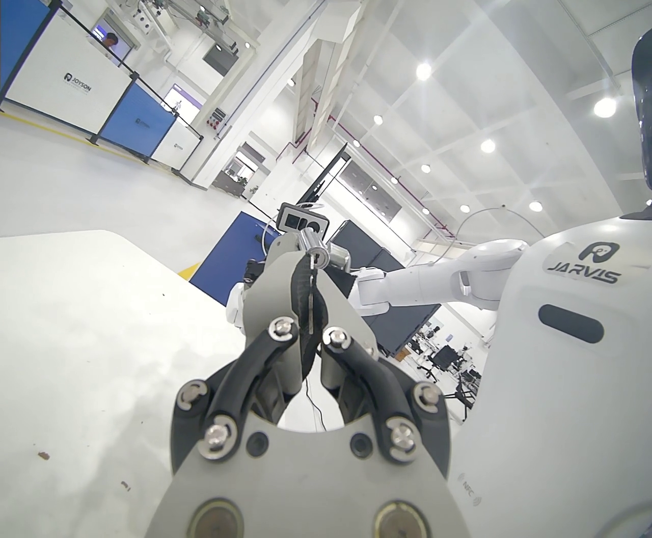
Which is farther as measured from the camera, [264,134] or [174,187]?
[264,134]

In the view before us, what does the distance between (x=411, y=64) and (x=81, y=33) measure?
14.267ft

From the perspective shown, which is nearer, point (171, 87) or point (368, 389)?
point (368, 389)

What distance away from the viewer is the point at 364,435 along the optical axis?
0.212ft

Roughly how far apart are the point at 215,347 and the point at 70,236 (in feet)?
1.269

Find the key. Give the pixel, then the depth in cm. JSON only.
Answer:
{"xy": [310, 306], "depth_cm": 12.2}

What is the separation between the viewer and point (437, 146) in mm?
4763

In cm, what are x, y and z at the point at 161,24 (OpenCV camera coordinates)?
(-316.0, -523.5, 462.5)

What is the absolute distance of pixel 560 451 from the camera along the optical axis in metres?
0.213

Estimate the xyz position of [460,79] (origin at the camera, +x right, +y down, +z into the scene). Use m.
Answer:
(2.133, -2.766, 3.284)

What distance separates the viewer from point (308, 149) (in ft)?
22.213

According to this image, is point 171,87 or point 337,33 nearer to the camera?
point 337,33

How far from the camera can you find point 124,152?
395.8 centimetres

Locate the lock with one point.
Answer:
[318, 248]

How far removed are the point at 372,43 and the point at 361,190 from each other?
327.7 centimetres

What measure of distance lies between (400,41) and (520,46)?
182.2cm

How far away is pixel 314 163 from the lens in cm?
684.1

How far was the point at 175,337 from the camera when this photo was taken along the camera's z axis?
470mm

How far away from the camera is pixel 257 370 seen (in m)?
0.079
